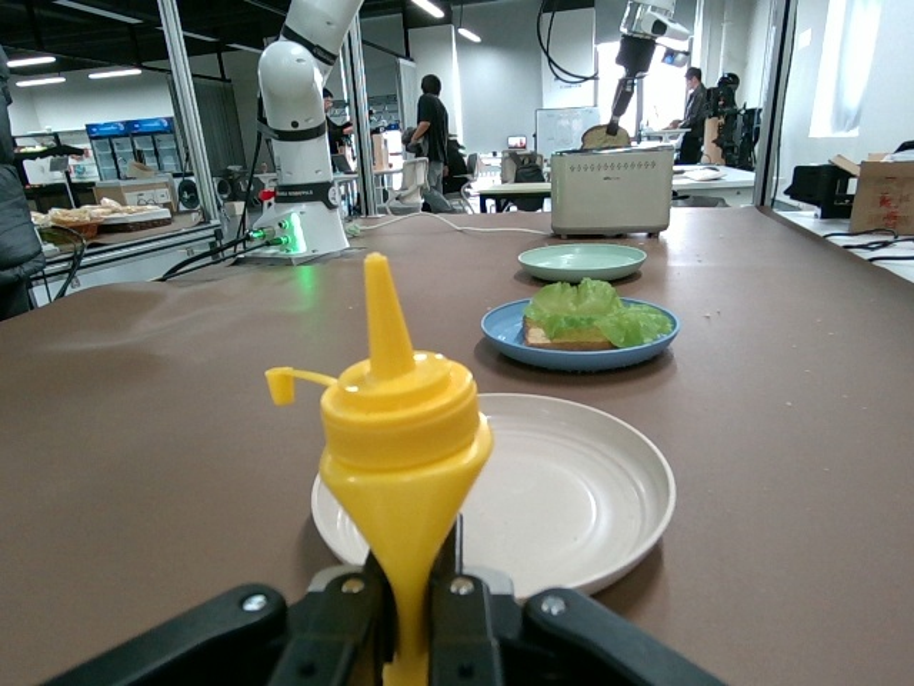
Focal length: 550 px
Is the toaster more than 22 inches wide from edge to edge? No
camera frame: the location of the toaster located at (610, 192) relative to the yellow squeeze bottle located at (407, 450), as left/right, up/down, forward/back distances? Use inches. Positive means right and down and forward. (12.7, -13.5, 40.6)
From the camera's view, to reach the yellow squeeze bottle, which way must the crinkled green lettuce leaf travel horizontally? left
